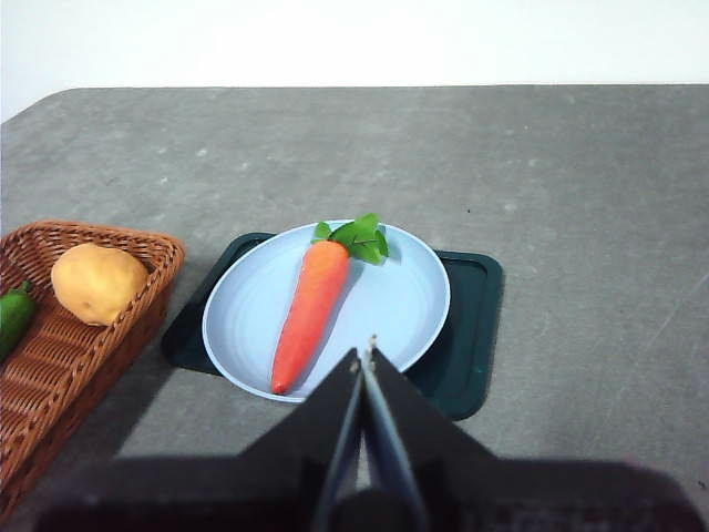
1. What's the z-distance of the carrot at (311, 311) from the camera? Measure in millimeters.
383 mm
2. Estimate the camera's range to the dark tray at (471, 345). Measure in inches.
15.0 in
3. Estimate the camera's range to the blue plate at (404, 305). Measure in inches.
16.3 in
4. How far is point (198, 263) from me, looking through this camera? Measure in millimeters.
500 mm
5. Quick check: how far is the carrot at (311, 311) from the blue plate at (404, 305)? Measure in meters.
0.080 m
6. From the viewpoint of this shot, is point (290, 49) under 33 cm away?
nope
